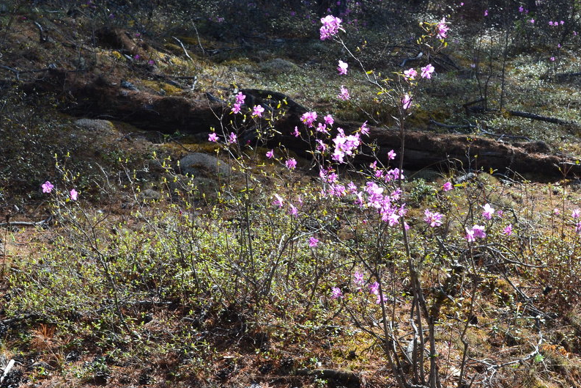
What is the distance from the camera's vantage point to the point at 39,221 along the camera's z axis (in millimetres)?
5165

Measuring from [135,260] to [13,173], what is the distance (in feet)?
6.98

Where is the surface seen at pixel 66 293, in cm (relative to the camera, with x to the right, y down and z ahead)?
(-132, 59, 391)

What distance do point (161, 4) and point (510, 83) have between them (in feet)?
21.0

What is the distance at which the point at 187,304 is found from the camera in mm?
3989

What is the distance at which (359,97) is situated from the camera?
8.24 m

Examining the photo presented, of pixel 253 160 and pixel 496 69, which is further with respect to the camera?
pixel 496 69

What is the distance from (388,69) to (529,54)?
3.43 meters

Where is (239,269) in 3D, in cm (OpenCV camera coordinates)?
(-31, 46, 396)

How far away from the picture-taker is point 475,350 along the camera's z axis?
3774 mm

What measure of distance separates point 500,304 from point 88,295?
8.87ft

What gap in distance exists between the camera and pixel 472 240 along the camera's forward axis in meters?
2.73

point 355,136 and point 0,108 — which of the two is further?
point 0,108

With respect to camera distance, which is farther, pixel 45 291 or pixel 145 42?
pixel 145 42

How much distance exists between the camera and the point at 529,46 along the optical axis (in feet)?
38.7

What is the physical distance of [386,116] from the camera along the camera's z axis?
7345mm

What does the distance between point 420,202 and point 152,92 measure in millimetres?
3577

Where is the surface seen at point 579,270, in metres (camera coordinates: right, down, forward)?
(2.06, 0.54, 4.43)

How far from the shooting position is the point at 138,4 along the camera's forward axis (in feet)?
37.3

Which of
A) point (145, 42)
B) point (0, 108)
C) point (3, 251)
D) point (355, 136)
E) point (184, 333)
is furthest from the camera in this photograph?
point (145, 42)

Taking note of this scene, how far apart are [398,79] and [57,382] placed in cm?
232

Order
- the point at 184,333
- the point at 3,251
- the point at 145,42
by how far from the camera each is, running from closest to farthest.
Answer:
the point at 184,333, the point at 3,251, the point at 145,42

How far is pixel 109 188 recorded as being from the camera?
17.7ft
